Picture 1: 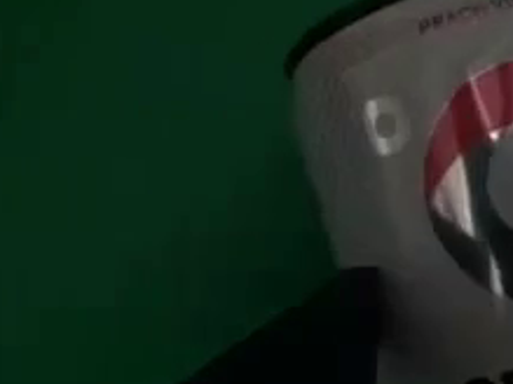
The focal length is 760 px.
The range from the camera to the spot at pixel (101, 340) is 155 mm.
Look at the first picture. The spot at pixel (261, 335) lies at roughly 85 mm from the camera.
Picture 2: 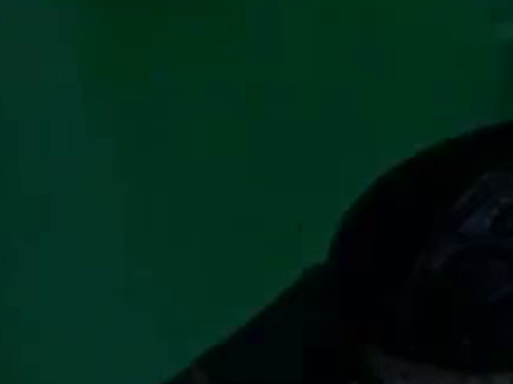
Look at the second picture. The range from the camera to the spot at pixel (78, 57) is 415 mm.
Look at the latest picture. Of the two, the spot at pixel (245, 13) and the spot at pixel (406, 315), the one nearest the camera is the spot at pixel (406, 315).
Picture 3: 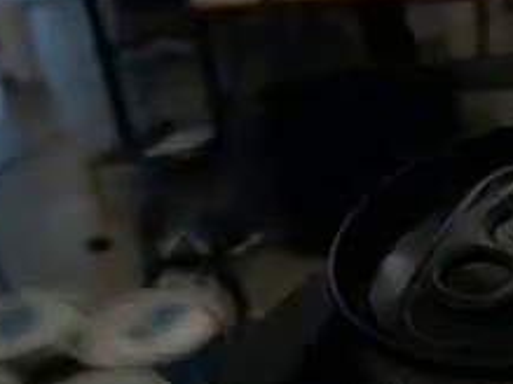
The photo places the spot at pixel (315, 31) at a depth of 2741 mm.
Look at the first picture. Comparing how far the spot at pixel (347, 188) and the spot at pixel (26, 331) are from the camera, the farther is the spot at pixel (26, 331).
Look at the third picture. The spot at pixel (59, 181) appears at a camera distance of 3583 mm.
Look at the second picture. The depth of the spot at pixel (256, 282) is 376 mm.
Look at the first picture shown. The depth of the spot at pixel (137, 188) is 155 mm.
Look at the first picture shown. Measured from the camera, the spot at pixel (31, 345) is 158 mm away.
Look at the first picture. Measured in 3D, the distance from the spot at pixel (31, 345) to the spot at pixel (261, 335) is 84 mm.
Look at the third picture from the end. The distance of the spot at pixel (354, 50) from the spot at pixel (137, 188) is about 66 mm.
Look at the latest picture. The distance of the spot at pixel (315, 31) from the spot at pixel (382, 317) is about 2719 mm.
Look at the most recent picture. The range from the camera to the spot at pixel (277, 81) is 2392 mm.
